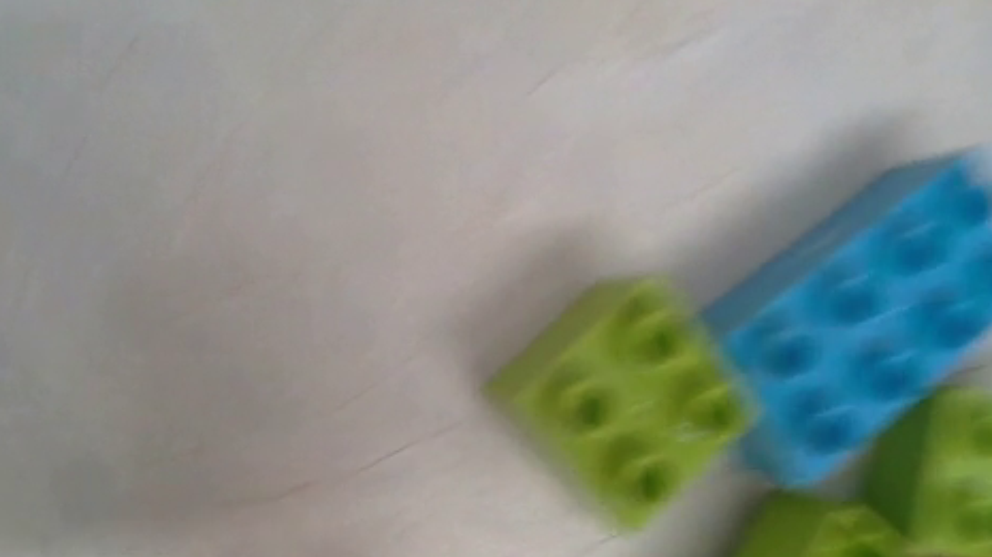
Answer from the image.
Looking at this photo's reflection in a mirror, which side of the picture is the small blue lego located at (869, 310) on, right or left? Left
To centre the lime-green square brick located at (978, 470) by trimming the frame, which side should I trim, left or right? Left
